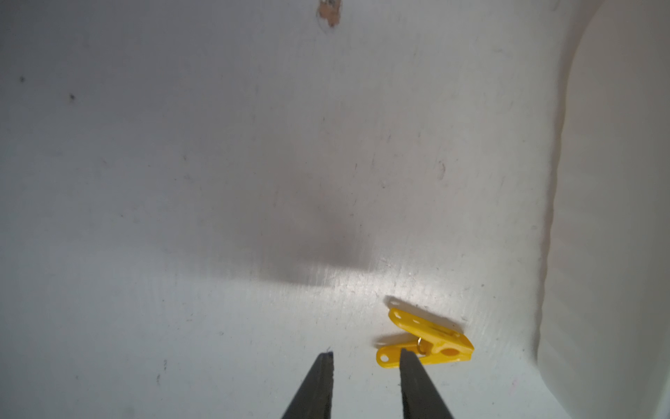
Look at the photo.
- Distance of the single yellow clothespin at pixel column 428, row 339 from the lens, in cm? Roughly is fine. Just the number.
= 13
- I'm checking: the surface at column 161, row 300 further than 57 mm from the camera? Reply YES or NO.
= YES
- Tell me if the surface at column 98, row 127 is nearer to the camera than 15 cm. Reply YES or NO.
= YES
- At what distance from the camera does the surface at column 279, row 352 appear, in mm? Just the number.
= 132
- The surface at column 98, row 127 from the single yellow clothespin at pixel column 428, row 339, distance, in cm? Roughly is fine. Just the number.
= 18
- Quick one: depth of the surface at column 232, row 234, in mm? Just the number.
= 110
